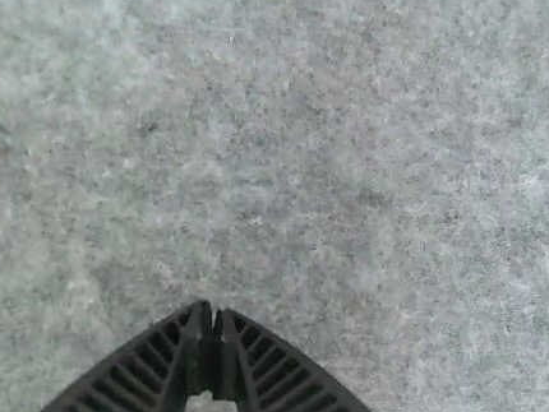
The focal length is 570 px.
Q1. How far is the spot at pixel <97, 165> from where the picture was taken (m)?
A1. ~0.144 m.

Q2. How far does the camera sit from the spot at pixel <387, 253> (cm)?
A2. ~16.3 cm.

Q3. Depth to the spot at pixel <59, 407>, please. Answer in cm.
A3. ~9.1 cm.

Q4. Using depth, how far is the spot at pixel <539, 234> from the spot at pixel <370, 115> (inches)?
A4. ~2.5 in.

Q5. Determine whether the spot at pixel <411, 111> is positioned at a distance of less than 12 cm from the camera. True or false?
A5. False.

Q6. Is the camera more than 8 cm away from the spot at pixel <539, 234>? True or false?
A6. True.

